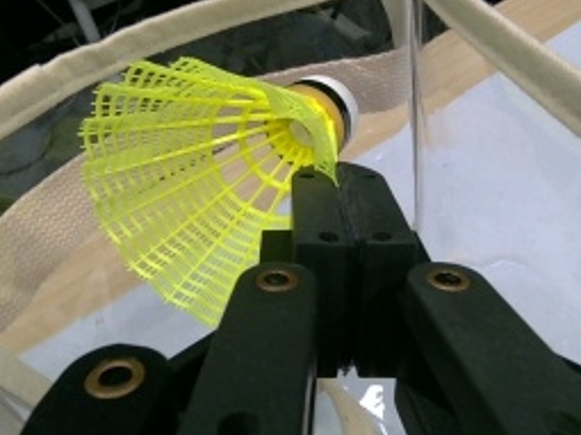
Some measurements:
Kindly provide the distance between the spot at x=121, y=217 and the shuttlecock located at x=194, y=160. Measure in inches.
Answer:
1.2 inches
I'd like to know which is nearer the camera: the spot at x=279, y=288 or the shuttlecock located at x=194, y=160.
Answer:
The spot at x=279, y=288
In terms of distance to the camera, which is greater: the spot at x=338, y=92 or the spot at x=99, y=260?
Answer:
The spot at x=99, y=260
In this picture, how far from the camera is the spot at x=121, y=5 (inches)?
Answer:
70.1 inches
What is the true 3D distance from the spot at x=370, y=315 to the spot at x=121, y=5 (inches)?
Answer:
77.7 inches
